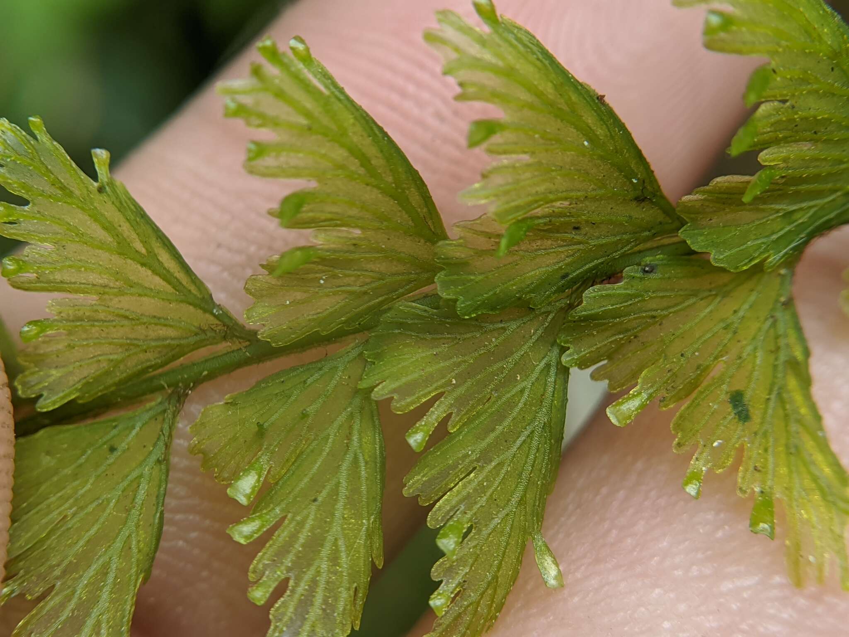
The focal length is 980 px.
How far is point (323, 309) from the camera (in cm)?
3.4
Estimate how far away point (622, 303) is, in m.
0.033
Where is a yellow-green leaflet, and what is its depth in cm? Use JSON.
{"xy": [338, 206], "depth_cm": 3.2}
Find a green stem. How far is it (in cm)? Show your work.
Location: (180, 377)
Edge pixels: (14, 428), (368, 324)
Size in the image = sqrt((368 - 14)**2 + (428 - 324)**2) = 369 px
Actual size ~ 1.4 cm
Distance from the camera = focal length * actual size / size in the image = 980 * 1.4 / 369 = 3.7 cm
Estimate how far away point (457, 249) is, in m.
0.032
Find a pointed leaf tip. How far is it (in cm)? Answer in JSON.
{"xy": [546, 563], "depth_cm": 3.3}
